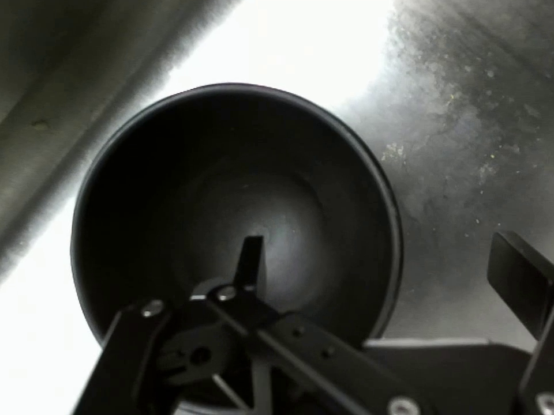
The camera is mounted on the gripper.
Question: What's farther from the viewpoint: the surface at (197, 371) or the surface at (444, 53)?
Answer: The surface at (444, 53).

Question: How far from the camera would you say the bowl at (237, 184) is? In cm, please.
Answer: 20.3 centimeters.

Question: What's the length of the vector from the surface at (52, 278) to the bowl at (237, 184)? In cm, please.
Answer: 10.9 centimeters.

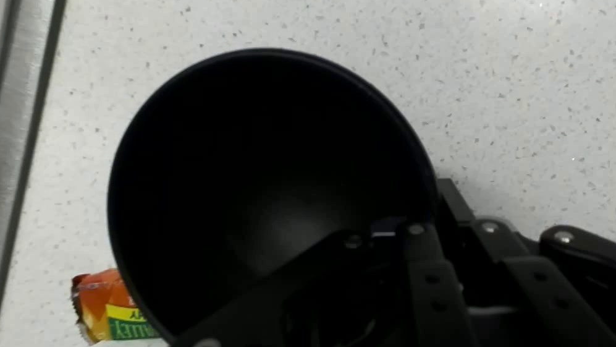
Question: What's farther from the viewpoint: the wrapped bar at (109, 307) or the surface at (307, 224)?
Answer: The wrapped bar at (109, 307).

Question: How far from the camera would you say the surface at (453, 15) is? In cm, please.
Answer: 23.8 centimeters.

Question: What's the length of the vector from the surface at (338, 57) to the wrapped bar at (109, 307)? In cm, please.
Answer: 20.4 centimeters.

